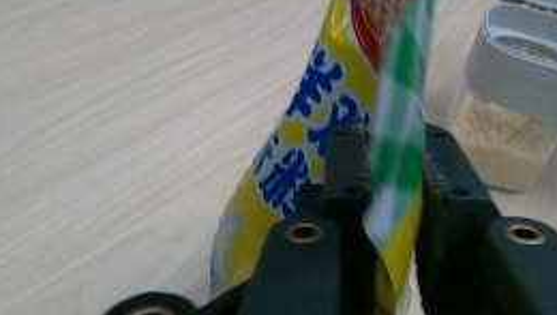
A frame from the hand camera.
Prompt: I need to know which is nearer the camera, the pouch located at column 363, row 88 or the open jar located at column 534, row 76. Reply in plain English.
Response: I'd say the pouch.

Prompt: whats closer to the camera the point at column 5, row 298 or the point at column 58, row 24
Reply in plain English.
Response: The point at column 5, row 298 is closer to the camera.

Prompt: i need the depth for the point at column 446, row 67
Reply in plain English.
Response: 422 mm from the camera.

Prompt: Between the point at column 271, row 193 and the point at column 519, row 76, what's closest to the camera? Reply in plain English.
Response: The point at column 271, row 193 is nearer the lens.

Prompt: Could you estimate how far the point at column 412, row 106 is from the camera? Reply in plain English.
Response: Approximately 78 mm.

